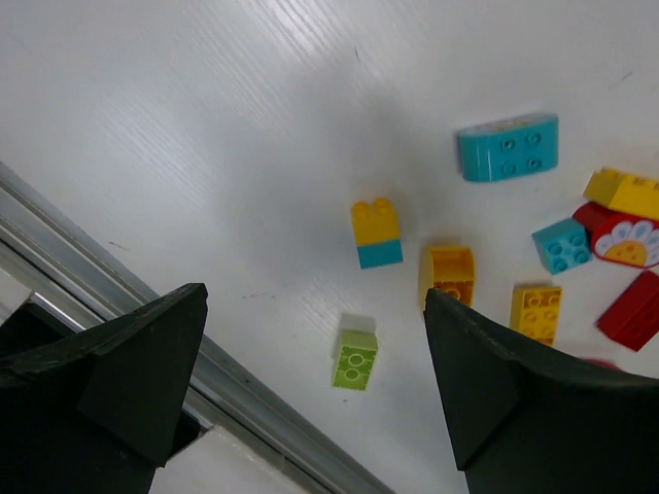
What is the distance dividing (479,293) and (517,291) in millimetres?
30

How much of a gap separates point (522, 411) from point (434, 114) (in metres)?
0.246

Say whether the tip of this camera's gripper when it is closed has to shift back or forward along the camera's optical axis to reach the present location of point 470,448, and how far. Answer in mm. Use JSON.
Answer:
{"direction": "back", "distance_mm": 48}

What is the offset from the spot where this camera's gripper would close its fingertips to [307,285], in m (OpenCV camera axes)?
(-0.012, 0.013, 0.191)

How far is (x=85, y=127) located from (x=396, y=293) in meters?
0.270

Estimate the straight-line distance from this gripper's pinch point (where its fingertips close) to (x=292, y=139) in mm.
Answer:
173

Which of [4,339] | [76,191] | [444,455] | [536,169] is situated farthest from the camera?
[444,455]

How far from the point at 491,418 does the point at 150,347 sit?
8.5cm

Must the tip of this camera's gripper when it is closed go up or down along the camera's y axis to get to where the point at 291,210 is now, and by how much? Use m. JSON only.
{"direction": "up", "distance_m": 0.048}

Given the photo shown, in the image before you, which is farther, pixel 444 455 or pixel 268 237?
pixel 444 455

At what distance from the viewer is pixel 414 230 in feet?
1.048

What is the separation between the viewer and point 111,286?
1.161 feet

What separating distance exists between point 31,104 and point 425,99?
277 millimetres

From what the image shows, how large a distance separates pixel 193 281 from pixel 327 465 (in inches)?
10.10

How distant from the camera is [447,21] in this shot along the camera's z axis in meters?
0.260

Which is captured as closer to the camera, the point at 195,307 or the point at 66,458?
the point at 66,458

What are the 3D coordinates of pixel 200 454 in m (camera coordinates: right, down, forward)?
(-0.134, 0.211, 0.415)

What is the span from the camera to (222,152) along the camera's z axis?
0.295 m

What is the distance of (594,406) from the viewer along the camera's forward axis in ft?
0.178

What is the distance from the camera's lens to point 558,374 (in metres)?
0.071

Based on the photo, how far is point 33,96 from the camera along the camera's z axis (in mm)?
279

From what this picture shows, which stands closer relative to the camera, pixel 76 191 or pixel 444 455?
pixel 76 191

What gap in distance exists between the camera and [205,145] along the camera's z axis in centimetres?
29.3

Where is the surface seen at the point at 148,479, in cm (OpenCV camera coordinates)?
(-4.8, 6.1, 10.6)

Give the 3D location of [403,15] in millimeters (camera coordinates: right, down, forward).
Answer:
(48, -152, 259)

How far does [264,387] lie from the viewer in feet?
1.278

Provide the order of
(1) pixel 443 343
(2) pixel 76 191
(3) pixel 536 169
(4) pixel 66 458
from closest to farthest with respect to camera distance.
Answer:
(4) pixel 66 458
(1) pixel 443 343
(3) pixel 536 169
(2) pixel 76 191
